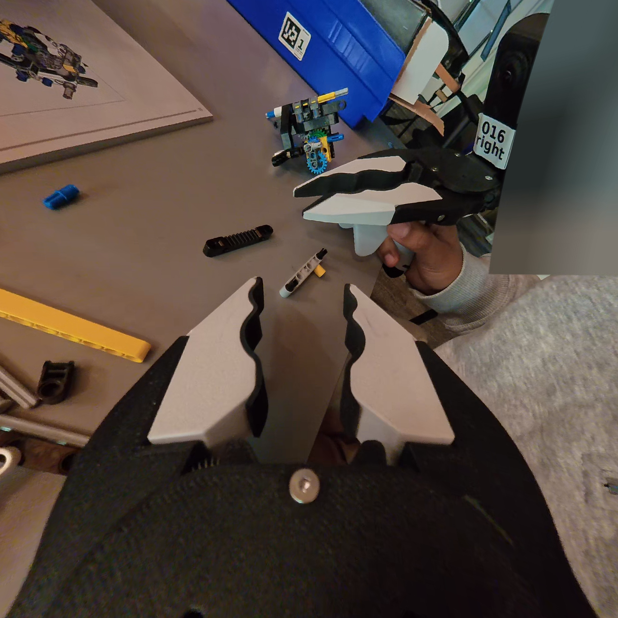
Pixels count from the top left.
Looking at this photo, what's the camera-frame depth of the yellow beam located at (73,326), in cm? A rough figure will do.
10

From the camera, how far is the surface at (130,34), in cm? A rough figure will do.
21

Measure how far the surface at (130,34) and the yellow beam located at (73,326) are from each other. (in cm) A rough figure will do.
26

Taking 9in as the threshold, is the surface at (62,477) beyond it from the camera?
no

